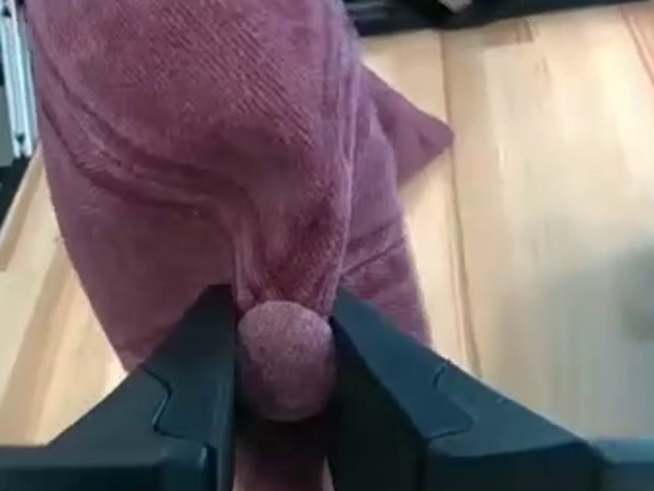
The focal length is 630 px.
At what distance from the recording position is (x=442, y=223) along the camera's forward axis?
17.79 inches

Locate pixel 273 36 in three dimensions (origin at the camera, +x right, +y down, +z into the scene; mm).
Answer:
(-8, -32, 96)

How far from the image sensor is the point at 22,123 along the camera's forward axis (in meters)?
0.56

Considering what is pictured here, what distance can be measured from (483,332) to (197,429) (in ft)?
1.18

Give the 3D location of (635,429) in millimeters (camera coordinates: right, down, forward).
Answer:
(158, 95, 362)

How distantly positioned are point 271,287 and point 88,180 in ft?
0.13

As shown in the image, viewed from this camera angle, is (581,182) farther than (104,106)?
Yes

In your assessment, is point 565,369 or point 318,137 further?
point 565,369

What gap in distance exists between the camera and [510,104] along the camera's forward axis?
50.5cm

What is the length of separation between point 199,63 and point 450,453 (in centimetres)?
6.6

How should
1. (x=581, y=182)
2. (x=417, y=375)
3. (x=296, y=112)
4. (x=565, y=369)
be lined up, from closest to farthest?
1. (x=417, y=375)
2. (x=296, y=112)
3. (x=565, y=369)
4. (x=581, y=182)

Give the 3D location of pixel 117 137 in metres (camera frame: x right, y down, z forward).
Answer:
(-0.035, -0.018, 0.102)

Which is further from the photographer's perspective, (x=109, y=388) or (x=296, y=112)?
(x=109, y=388)

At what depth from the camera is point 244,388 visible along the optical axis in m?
0.09

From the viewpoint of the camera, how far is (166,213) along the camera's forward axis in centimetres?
10.6

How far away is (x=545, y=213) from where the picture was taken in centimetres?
44.5

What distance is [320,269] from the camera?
0.10 m

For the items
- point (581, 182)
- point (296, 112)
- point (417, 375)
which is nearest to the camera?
point (417, 375)

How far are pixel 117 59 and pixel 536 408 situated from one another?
335 millimetres

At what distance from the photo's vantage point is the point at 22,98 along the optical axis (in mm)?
557

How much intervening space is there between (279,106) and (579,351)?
0.34 metres

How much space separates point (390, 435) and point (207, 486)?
0.069 ft

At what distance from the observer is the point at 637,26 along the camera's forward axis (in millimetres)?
533
